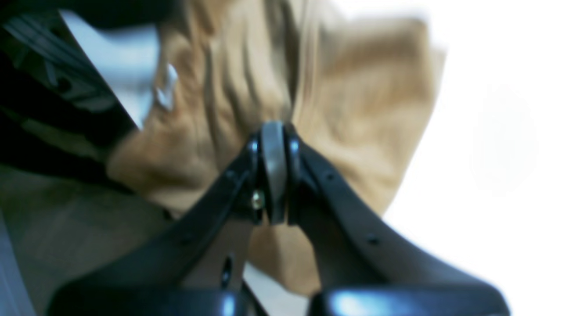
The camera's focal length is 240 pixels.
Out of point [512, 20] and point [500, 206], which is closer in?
Point [500, 206].
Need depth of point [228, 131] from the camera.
6.5 inches.
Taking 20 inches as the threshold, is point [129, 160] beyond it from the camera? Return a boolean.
False
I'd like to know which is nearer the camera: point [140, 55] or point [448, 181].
Point [448, 181].
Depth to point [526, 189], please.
6.1 inches.
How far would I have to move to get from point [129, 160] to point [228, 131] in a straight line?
3.0 inches.
